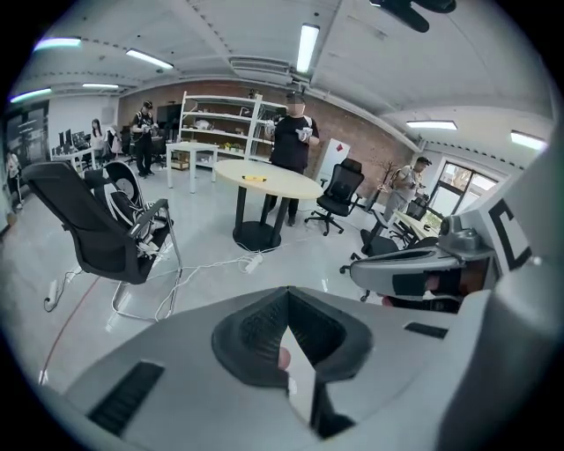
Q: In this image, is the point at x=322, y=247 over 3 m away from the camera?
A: No
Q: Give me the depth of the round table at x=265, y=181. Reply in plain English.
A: The depth is 0.90 m.
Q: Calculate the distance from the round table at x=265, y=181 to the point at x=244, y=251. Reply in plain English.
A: Just about 0.74 m.
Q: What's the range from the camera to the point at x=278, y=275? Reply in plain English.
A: The depth is 1.17 m.
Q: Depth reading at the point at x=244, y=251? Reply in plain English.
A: Estimated at 1.28 m.
